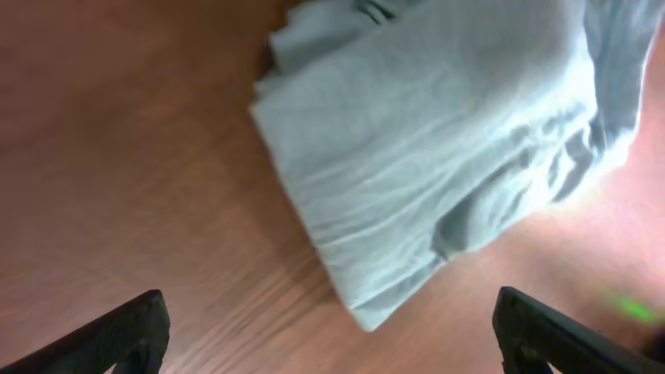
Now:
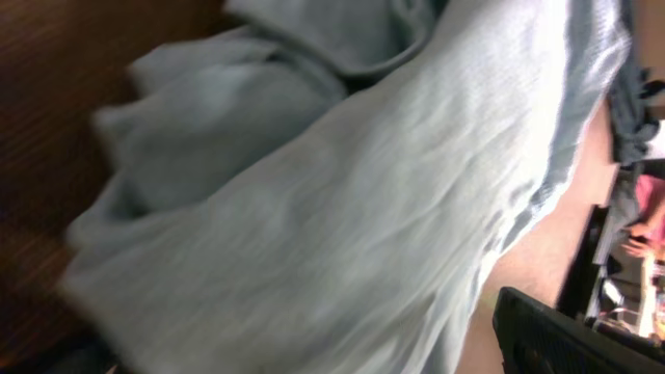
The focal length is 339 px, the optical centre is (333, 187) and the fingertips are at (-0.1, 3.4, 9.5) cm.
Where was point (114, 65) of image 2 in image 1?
[276, 12]
